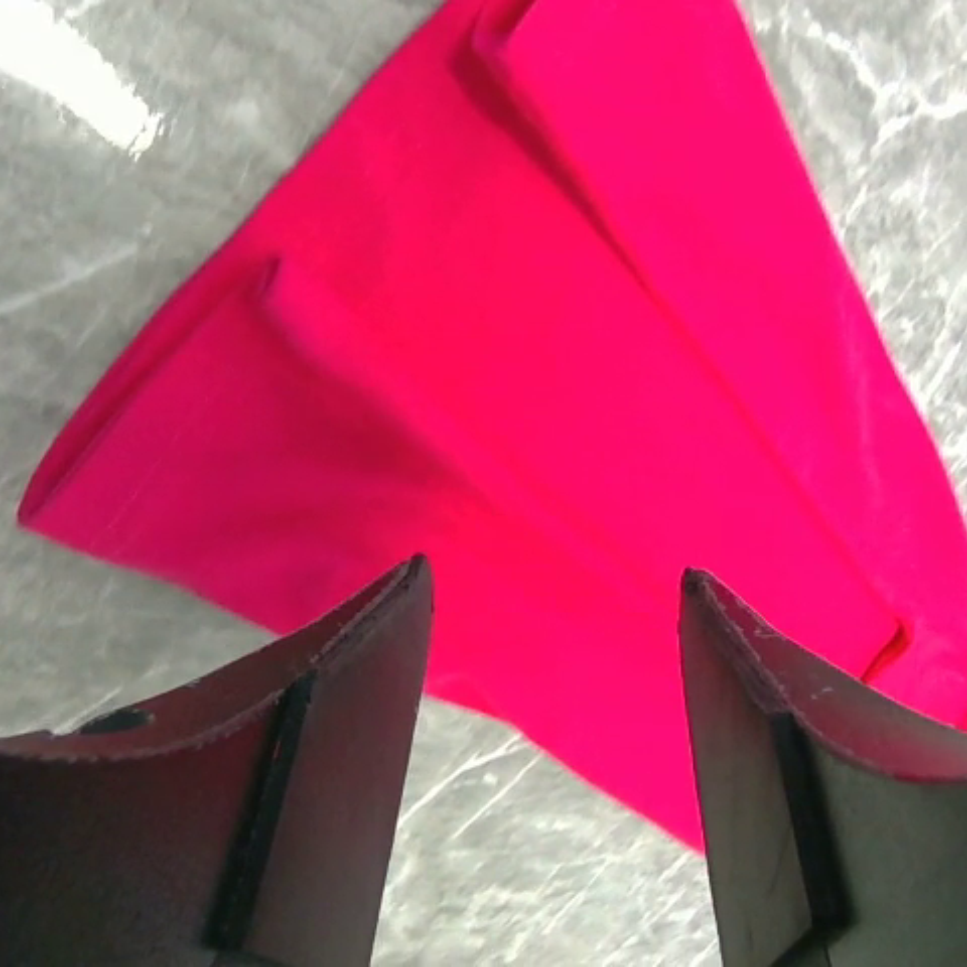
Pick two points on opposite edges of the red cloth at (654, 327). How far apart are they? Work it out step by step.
Real size ≈ 25.6 cm
Opposite edges: (474, 707), (768, 89)
Apparent size = sqrt((768 - 474)^2 + (707 - 89)^2) = 684 px
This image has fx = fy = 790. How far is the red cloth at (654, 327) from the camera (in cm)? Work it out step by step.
Distance = focal length * real size / apparent size = 790 * 25.6 / 684 = 29.6 cm
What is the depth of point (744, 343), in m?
0.325
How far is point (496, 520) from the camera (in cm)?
29.1
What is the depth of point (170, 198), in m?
0.200
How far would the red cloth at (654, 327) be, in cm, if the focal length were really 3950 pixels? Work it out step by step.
Distance = focal length * real size / apparent size = 3950 * 25.6 / 684 = 147.8 cm
